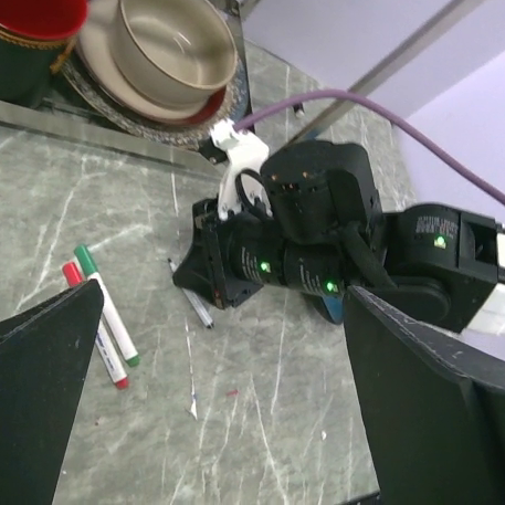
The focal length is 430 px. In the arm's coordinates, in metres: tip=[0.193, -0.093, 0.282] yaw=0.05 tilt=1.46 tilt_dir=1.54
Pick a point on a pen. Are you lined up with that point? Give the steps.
Pen: pixel (106, 349)
Spot straight below the gripper: (20, 408)
Error right in the picture ≈ 0.056 m
Error up in the picture ≈ 0.057 m
Picture right, in the arm's axes = (cos(yaw), sin(yaw)) = (cos(0.05), sin(0.05)) = (0.999, 0.050)
Picture up, in the arm's axes = (-sin(yaw), cos(yaw)) = (-0.050, 0.999)
Move = error right × picture right + error up × picture up = 0.056 × (0.999, 0.050) + 0.057 × (-0.050, 0.999) = (0.053, 0.060) m
Goal = tip + move = (0.193, -0.093) + (0.053, 0.060) = (0.246, -0.033) m
Distance to move = √(0.053² + 0.060²) = 0.080 m
Lined up (within 0.02 m)? 0.080 ≥ 0.02, so no
